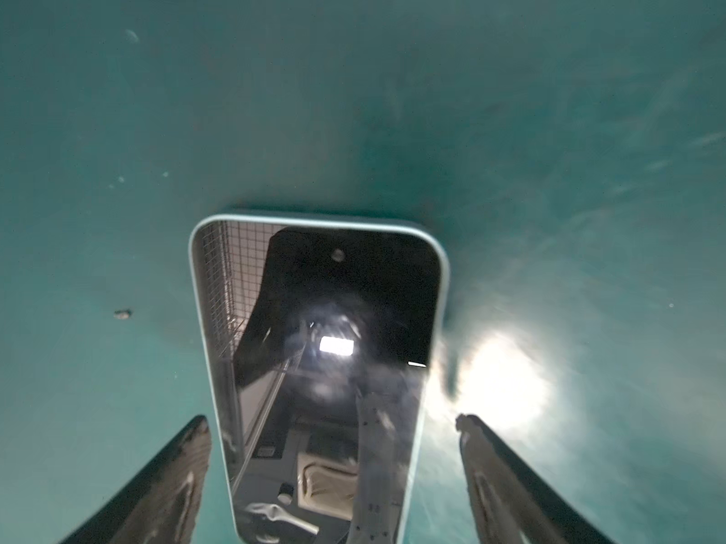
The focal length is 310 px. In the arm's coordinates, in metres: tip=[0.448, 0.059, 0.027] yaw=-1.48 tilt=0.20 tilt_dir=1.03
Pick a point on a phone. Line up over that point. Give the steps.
Phone: pixel (317, 330)
Spot straight below the gripper: (337, 399)
Gap right in the image ≈ -0.007 m
Gap up in the image ≈ 0.026 m
Image right, in the arm's axes = (cos(yaw), sin(yaw)) = (cos(-1.48), sin(-1.48)) = (0.091, -0.996)
Image up, in the arm's axes = (-sin(yaw), cos(yaw)) = (0.996, 0.091)
Move = gap right × image right + gap up × image up = -0.007 × (0.091, -0.996) + 0.026 × (0.996, 0.091) = (0.025, 0.009) m
New position = tip + move = (0.448, 0.059) + (0.025, 0.009) = (0.473, 0.068) m
Distance to move = √(0.025² + 0.009²) = 0.027 m
Lined up before moving (within 0.02 m)? 0.027 ≥ 0.02, so no
